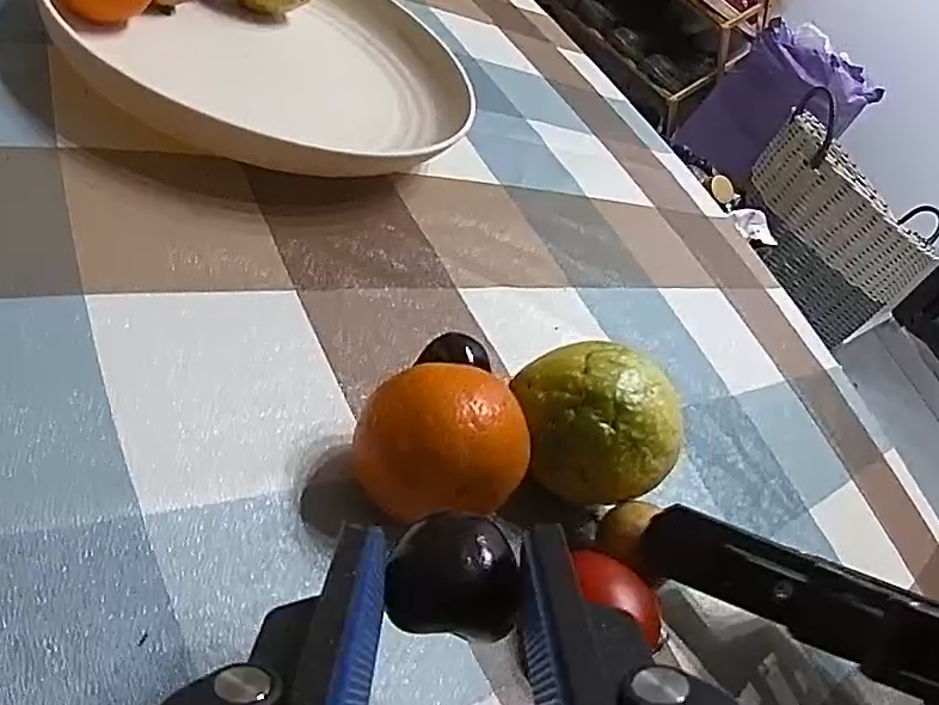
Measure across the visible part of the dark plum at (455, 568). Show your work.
True size ~ 2.1 cm
Endpoints: (448, 632), (462, 515)
Apparent size = sqrt((462 - 448)**2 + (632 - 515)**2) = 118 px
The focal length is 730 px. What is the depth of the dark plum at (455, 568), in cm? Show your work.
Depth = focal length * true size / apparent size = 730 * 2.1 / 118 = 13.0 cm
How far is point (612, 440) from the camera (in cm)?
21.0
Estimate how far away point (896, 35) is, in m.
1.561
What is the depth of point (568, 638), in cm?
9.0
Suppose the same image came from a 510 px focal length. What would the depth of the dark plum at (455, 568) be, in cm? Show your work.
Depth = focal length * true size / apparent size = 510 * 2.1 / 118 = 9.1 cm
